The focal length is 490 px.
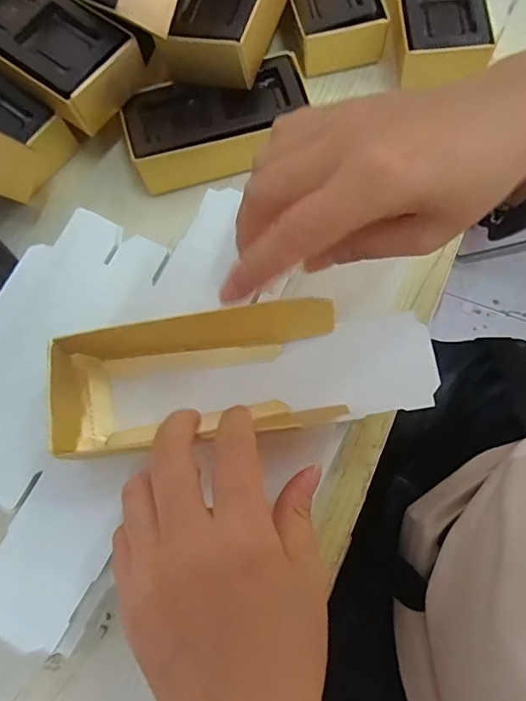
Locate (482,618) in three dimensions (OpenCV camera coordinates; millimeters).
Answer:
(120, 148, 252)

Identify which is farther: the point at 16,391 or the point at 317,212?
the point at 16,391

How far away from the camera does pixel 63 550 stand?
241 millimetres

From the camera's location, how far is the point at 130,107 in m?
0.330

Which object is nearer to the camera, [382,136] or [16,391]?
[382,136]

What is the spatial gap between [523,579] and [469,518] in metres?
0.091

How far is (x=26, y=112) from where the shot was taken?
1.105ft

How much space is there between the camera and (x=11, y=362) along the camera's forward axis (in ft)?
0.892

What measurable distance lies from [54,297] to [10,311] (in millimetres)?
24

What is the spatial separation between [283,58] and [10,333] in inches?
9.31

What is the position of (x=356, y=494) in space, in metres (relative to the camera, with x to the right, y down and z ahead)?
(0.053, 0.080, 0.265)

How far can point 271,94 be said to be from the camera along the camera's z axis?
1.089ft

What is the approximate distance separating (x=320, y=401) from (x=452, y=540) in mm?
177

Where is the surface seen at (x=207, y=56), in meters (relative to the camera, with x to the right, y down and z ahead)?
(-0.031, -0.169, 0.303)

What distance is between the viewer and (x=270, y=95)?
332 millimetres

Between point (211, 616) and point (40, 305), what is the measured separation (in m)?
0.195

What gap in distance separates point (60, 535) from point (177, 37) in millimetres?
278

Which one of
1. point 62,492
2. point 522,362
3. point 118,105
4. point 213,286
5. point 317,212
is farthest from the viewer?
point 522,362

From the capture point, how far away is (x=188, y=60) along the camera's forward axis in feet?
1.020

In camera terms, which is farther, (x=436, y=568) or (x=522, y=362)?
(x=522, y=362)

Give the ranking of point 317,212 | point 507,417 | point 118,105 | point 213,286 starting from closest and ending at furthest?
point 317,212
point 213,286
point 118,105
point 507,417

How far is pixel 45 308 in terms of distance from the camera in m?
0.281

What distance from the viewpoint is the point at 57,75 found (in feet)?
0.992
